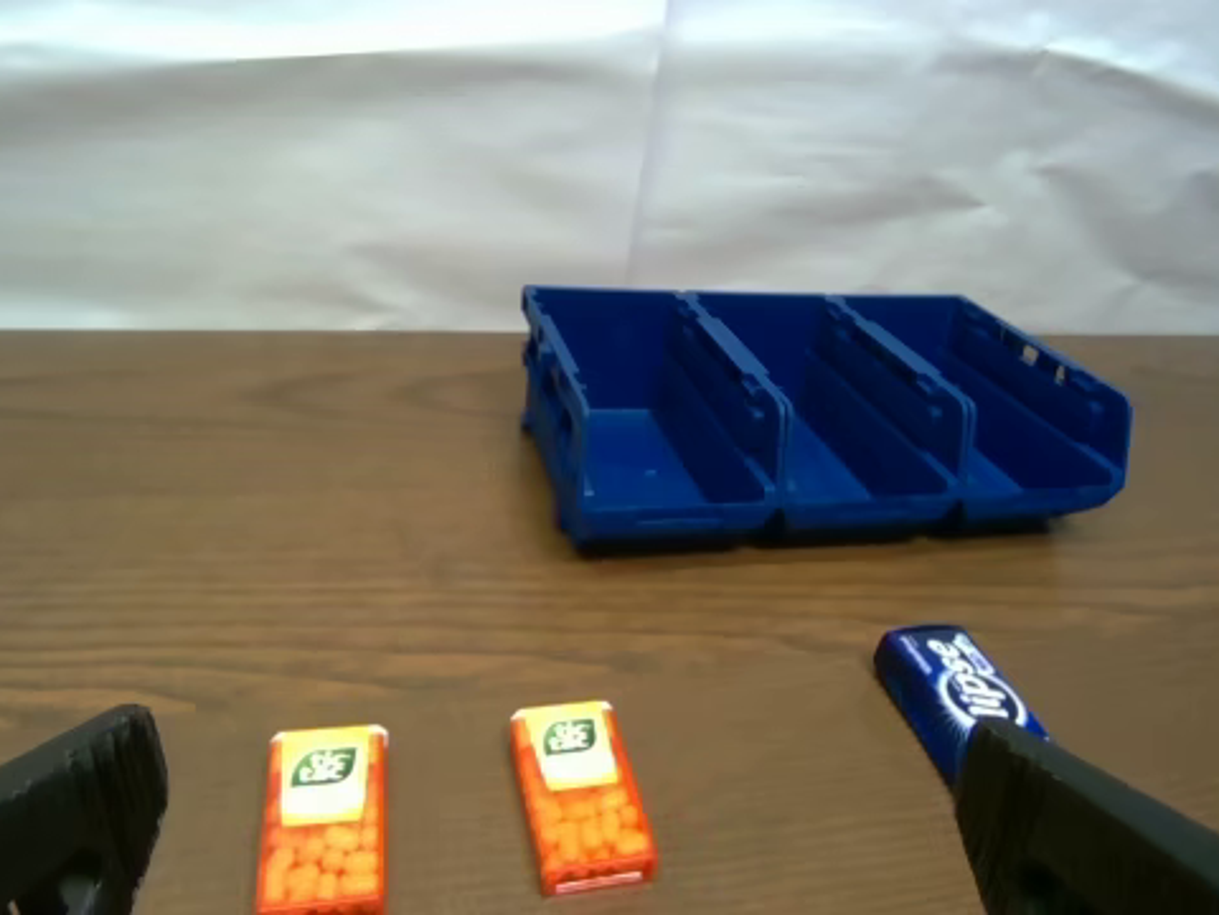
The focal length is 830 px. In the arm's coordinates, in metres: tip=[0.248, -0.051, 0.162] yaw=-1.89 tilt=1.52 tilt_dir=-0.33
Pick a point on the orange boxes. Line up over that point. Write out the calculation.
Orange boxes: at (331, 822)
Spot straight below the gripper: below the image
Offset right in the image ≈ -0.057 m
Offset up in the image ≈ 0.095 m
Image right, in the arm's axes = (cos(yaw), sin(yaw)) = (cos(-1.89), sin(-1.89)) = (-0.314, -0.949)
Image up, in the arm's axes = (-sin(yaw), cos(yaw)) = (0.949, -0.314)
Move = offset right × image right + offset up × image up = -0.057 × (-0.314, -0.949) + 0.095 × (0.949, -0.314) = (0.108, 0.024) m
Target = tip + move = (0.248, -0.051) + (0.108, 0.024) = (0.356, -0.027) m
Distance to move = √(0.108² + 0.024²) = 0.111 m
Lined up already (within 0.02 m)? 0.111 ≥ 0.02, so no
